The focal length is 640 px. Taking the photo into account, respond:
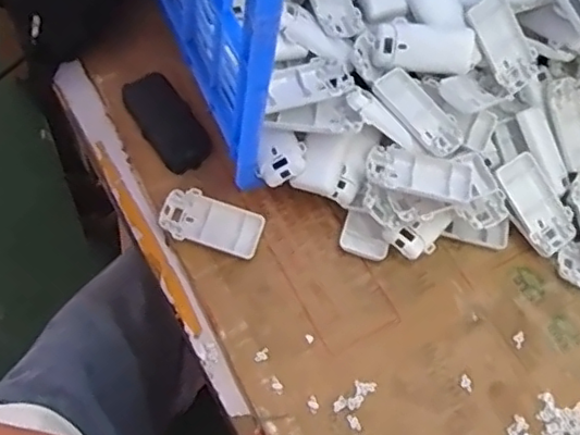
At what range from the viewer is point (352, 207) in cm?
60.6

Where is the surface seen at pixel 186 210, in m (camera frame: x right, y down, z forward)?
(-0.098, -0.007, 0.605)

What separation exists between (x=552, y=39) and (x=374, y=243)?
0.275 metres

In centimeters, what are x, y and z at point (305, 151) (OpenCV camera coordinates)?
(1.4, -6.0, 59.2)

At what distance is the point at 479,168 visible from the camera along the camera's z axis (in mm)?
609

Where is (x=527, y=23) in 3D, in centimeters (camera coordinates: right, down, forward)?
(23.7, -19.5, 65.7)

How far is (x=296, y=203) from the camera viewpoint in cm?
62.6

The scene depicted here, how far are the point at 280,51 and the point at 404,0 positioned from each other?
0.445 feet

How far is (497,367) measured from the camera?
58.0 cm

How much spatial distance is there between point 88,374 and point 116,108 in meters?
0.270

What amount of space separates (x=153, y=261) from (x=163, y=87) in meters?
0.179

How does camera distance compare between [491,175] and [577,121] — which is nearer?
[491,175]

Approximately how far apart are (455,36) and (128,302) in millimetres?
452

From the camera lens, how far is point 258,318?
580mm

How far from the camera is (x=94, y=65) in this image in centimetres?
68.0

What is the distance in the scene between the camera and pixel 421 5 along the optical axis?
2.058ft

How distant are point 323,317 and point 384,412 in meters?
0.097

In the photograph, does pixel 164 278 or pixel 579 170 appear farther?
pixel 579 170

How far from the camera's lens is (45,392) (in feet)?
1.994

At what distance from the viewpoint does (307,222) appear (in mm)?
622

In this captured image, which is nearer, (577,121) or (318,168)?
(318,168)
